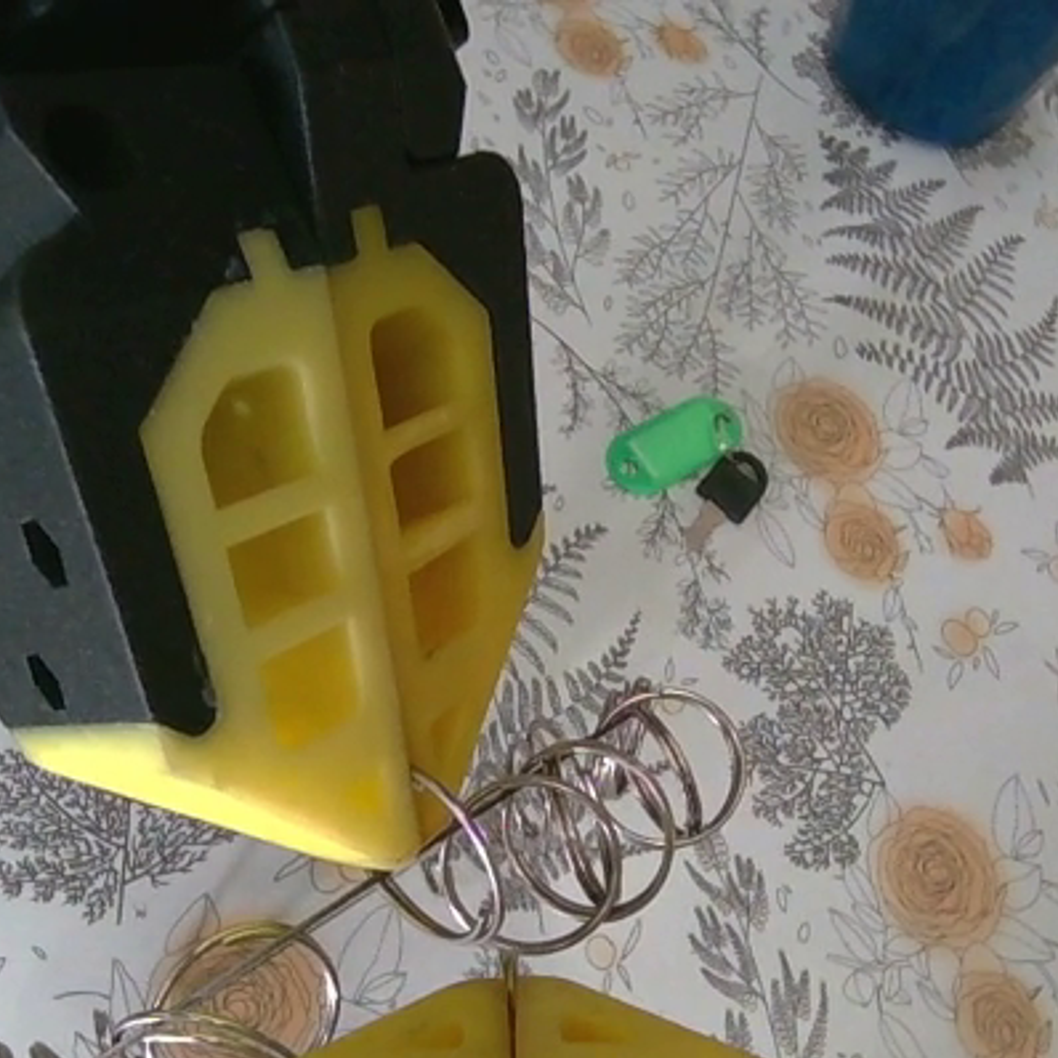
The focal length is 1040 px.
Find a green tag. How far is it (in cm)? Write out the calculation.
Position in the image: (676, 445)
Opposite edges: (659, 416), (689, 476)
Apparent span = √((689 − 659)² + (476 − 416)²) = 67 px
Real span ≈ 2.1 cm
Distance from the camera = focal length × real span ÷ apparent span = 1040 × 2.1 ÷ 67 = 32.6 cm
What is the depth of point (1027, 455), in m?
0.362
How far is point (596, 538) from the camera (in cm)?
31.1
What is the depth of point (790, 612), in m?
0.317
